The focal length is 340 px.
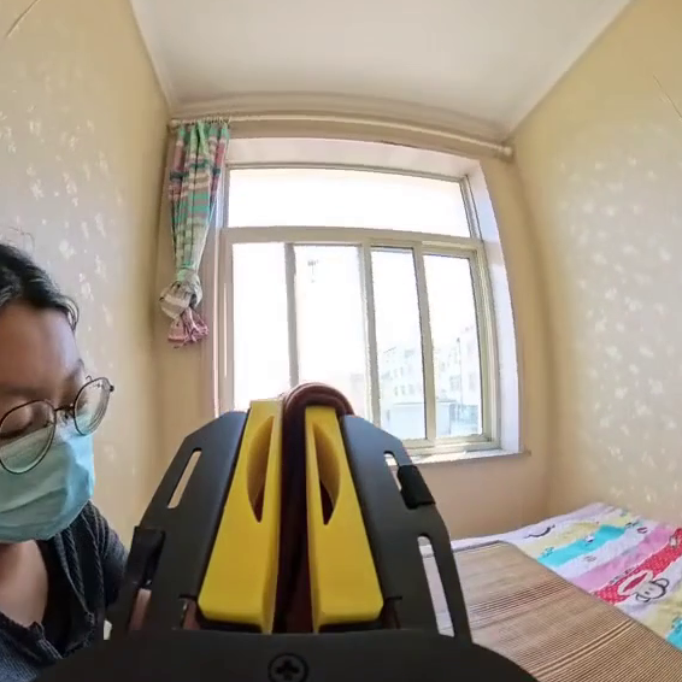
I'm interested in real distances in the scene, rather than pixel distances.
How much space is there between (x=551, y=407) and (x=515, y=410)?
0.264 m

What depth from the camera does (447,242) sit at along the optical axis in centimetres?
218.5

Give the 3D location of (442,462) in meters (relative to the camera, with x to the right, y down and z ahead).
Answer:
(0.548, 0.605, 1.660)

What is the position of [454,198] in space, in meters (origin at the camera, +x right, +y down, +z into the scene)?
(0.832, -1.039, 2.333)

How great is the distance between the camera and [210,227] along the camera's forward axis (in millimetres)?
1790

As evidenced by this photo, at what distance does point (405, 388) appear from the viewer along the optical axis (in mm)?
1940

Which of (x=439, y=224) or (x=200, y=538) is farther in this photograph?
(x=439, y=224)

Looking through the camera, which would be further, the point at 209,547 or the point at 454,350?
the point at 454,350

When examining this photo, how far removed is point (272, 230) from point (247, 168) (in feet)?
1.769

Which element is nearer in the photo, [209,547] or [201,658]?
[201,658]

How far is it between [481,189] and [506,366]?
1193 mm

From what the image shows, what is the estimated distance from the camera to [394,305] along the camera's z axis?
2054 millimetres

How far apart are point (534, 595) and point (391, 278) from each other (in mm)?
1766

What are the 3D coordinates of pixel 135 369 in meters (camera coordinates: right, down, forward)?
(-0.920, 0.098, 1.337)

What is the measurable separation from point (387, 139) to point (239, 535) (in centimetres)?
238.8

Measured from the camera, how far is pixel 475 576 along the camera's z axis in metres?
0.948

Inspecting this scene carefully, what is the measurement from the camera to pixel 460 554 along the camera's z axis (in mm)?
1097

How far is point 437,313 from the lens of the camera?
6.923 feet

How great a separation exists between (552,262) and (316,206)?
150.7cm

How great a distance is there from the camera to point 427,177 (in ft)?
7.591

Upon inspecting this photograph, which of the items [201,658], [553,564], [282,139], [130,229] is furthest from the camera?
[282,139]

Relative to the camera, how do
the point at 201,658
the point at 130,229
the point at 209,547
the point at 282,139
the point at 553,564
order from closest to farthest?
the point at 201,658 → the point at 209,547 → the point at 553,564 → the point at 130,229 → the point at 282,139

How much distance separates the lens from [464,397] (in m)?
2.042
